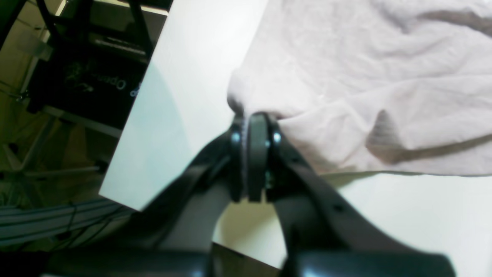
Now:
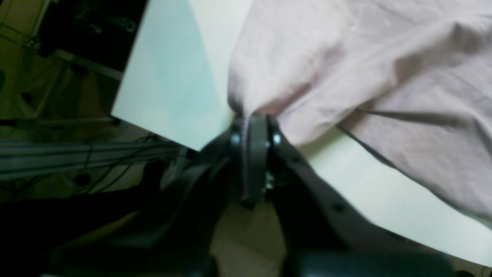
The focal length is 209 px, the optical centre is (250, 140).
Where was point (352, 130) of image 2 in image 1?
hidden
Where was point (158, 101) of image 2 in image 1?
[142, 182]
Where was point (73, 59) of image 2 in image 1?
[62, 115]
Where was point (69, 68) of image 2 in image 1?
[58, 119]
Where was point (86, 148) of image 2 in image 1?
[70, 210]
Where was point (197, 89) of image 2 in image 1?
[178, 171]
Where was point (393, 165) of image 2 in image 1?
hidden
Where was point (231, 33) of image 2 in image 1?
[207, 122]
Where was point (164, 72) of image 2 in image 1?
[149, 155]
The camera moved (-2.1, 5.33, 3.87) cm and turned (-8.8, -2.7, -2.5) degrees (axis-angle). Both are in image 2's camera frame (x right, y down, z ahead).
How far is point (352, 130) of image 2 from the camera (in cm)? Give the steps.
Same point in image 1: hidden, so can't triangulate
Depth ≈ 21.5 cm
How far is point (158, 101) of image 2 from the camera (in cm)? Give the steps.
Same point in image 1: (142, 182)
Lens distortion: small
Corrected for the turn = (142, 182) rotated by (8.8, 2.7, 2.5) degrees = (155, 144)
Disparity in y = 144 − 101 = 43 px
Pixels from centre = 144 − 140 = 4 px
Depth = (focal length × move down − pixels from centre × move ahead) ÷ disparity = (209 × 5.33 − 4 × 3.87) ÷ 43 = (1113.97 − 15.48) ÷ 43 = 1098.49 ÷ 43 = 25.5 cm
